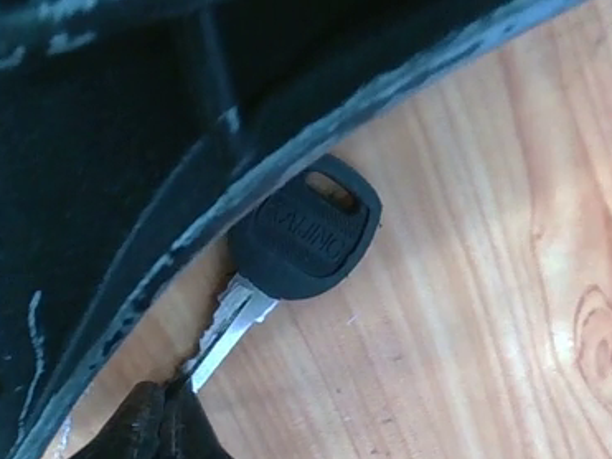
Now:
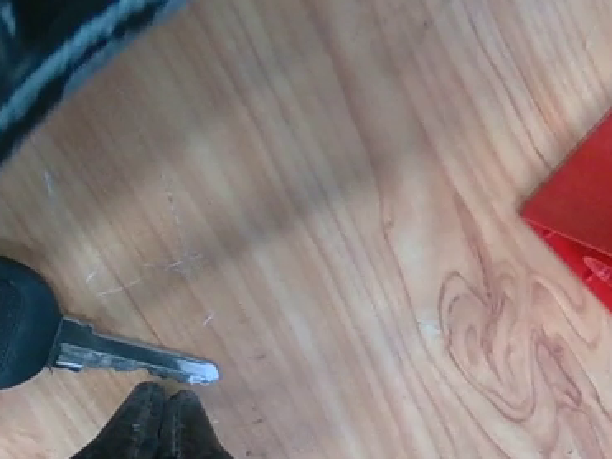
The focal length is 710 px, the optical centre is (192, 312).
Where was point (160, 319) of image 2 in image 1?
[309, 319]
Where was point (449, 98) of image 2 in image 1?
out of view
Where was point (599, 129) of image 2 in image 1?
out of view
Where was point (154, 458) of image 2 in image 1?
on the gripper
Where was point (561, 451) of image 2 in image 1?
out of view
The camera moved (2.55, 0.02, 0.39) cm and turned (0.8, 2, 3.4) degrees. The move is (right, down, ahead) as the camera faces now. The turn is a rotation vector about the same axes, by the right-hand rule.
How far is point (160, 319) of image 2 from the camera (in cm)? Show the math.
Same point in image 1: (309, 319)
Lens distortion: small
With the camera's turn undone = (309, 319) rotated by (-0.8, -2, -3.4) degrees = (284, 323)
Parallax in x = 284 − 160 = 124 px
Pixels from centre = 284 − 192 = 92 px
Depth = (focal length × move right − pixels from centre × move ahead) / parallax = (710 × 2.55 − 92 × 0.39) / 124 = (1810.5 − 35.88) / 124 = 1774.62 / 124 = 14.3 cm
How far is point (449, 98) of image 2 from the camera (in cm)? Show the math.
Same point in image 1: out of view, so can't triangulate
Estimated depth ≈ 13.9 cm
